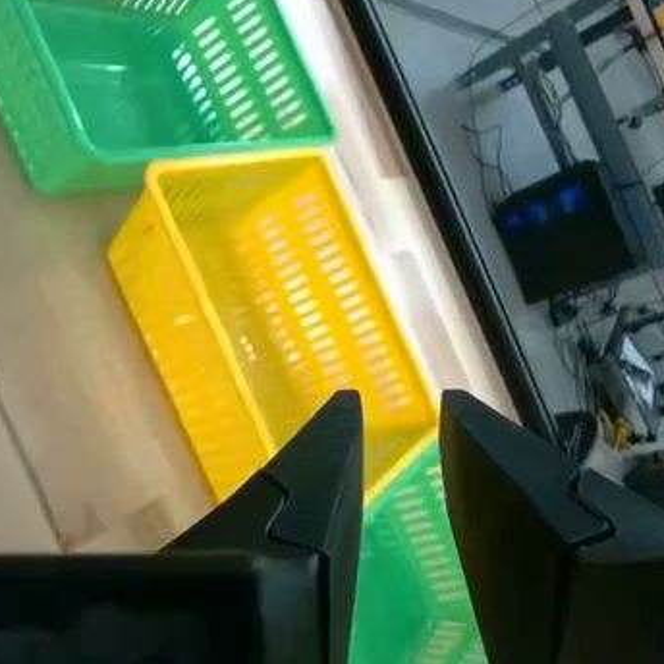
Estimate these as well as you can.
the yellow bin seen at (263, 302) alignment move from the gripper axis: 0.060 m to the left; 0.053 m down.
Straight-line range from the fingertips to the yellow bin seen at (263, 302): 0.225 m.
